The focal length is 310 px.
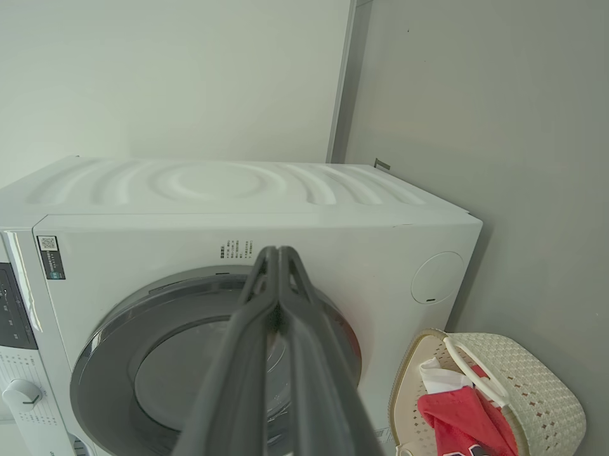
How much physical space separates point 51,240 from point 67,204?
0.095 metres

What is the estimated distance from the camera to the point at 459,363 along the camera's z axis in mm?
441

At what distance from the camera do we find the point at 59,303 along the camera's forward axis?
408 mm

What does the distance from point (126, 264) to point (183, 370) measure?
233mm

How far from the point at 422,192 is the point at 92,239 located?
0.606m

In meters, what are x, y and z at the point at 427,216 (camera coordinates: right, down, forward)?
(0.199, -0.018, 0.536)

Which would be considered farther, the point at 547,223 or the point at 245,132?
the point at 245,132

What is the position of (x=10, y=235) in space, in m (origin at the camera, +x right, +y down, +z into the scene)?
(-0.389, 0.008, 0.359)

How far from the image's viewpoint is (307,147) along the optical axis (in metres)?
1.060

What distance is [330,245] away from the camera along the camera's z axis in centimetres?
47.1

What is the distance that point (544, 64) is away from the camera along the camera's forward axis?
19.90 inches

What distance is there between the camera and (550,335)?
461mm

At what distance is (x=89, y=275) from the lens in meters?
0.402

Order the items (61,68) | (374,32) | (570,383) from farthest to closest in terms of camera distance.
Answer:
(374,32) → (61,68) → (570,383)

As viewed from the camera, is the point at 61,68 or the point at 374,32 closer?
the point at 61,68

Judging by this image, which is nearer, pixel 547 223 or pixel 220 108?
pixel 547 223

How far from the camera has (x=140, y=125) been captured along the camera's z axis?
0.903 metres

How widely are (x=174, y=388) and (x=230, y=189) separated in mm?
392

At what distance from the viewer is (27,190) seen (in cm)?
49.8

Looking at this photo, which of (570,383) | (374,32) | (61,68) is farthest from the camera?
(374,32)

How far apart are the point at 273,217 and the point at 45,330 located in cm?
39.9

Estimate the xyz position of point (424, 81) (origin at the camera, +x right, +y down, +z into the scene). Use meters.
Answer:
(0.276, -0.340, 0.779)

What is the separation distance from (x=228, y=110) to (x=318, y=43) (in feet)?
1.066
